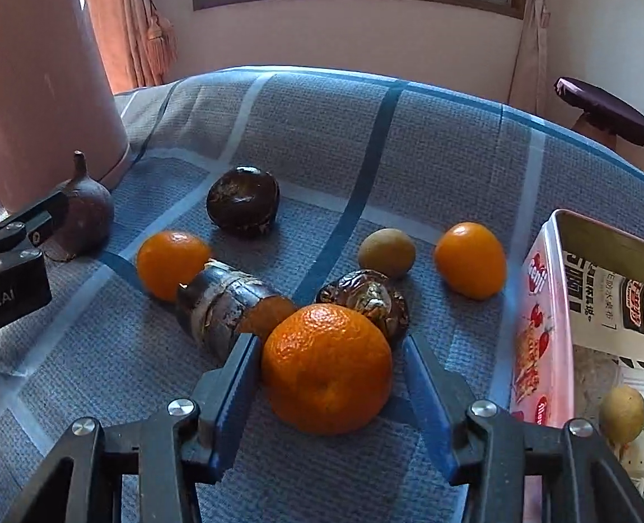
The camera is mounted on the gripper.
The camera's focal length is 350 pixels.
[request] Camera distance of the spot at (449, 448)? Roughly is fine. Tell me briefly.
[reply] Roughly 0.07 m from the viewpoint.
[request] Work out how far the spot at (241, 96) is from the camera's viewpoint. Roughly is fine. Tell me briefly.
[reply] Around 0.24 m.
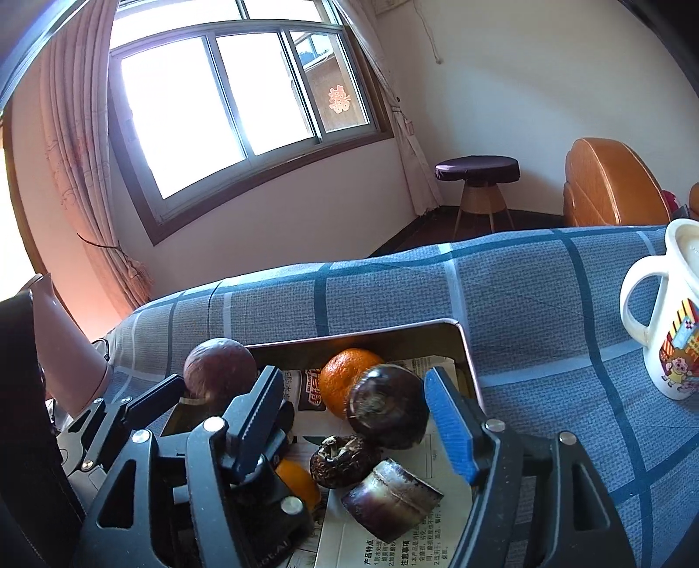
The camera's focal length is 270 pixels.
[request] Camera distance of the spot at (256, 310)? Roughly is fine. Tell me briefly.
[reply] Roughly 0.24 m from the viewpoint.
[request] Work out how far the spot at (353, 441) is from the camera's viewpoint. Roughly is fine. Tell me briefly.
[reply] Around 0.12 m.
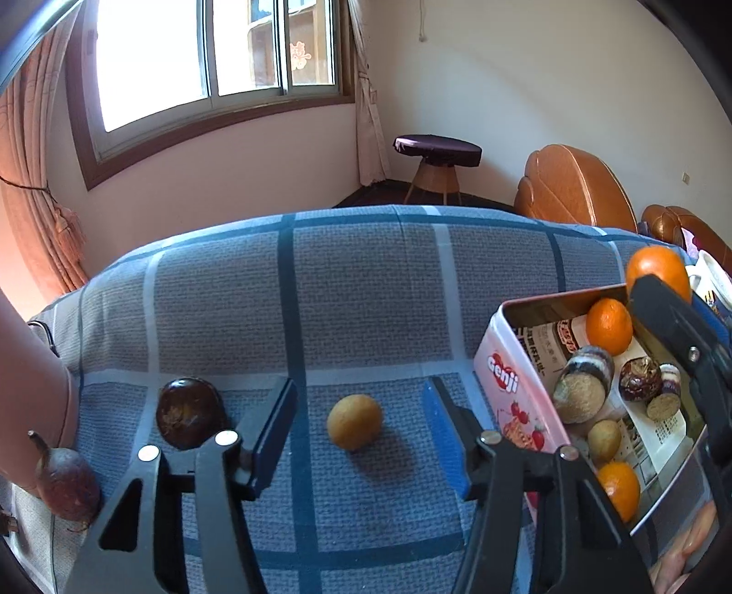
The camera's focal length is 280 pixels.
[request] Camera distance of the spot at (333, 355)? Roughly is fine. Tell me briefly.
[reply] Roughly 0.17 m from the viewpoint.
[request] Work out how far the spot at (427, 119) is from the camera's viewpoint. Roughly is fine. Tell me briefly.
[reply] Around 1.83 m.
